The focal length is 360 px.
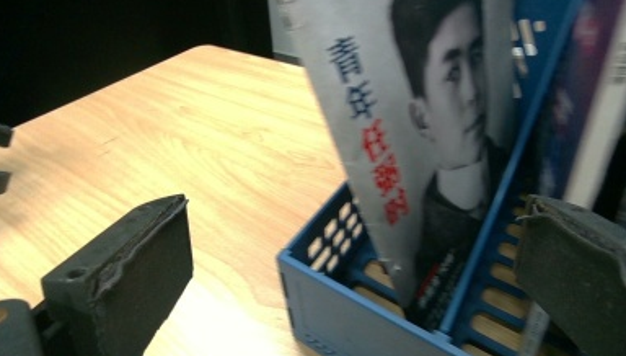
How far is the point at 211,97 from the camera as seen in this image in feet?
1.65

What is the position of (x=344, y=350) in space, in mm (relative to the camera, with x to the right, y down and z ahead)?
(18, 97, 197)

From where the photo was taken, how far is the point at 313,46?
140mm

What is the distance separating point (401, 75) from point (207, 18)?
66.36 inches

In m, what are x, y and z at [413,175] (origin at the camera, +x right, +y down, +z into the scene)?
(0.054, -0.001, 0.191)

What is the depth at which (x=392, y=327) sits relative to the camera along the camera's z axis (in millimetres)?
150

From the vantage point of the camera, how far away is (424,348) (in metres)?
0.14

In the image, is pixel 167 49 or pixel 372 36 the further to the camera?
pixel 167 49

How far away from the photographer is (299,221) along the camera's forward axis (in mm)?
314

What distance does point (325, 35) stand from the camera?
0.14 m

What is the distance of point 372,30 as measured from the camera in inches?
6.35

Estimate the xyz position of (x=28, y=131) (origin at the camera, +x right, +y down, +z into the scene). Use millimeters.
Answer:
(-371, -60, 469)

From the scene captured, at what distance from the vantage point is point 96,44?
1305 millimetres

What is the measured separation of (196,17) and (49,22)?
57.8 centimetres

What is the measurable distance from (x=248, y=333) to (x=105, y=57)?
1.44 metres

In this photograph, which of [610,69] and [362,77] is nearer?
[610,69]

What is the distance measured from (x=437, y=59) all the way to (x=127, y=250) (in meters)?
0.19

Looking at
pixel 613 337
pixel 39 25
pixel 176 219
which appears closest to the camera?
pixel 613 337

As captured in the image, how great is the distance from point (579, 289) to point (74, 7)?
5.069ft

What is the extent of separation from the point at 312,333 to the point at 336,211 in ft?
0.25

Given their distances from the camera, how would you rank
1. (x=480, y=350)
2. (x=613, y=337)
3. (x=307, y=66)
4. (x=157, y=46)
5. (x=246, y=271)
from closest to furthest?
(x=613, y=337) < (x=307, y=66) < (x=480, y=350) < (x=246, y=271) < (x=157, y=46)

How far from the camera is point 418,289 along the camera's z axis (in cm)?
20.6

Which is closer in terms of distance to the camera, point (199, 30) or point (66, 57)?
point (66, 57)
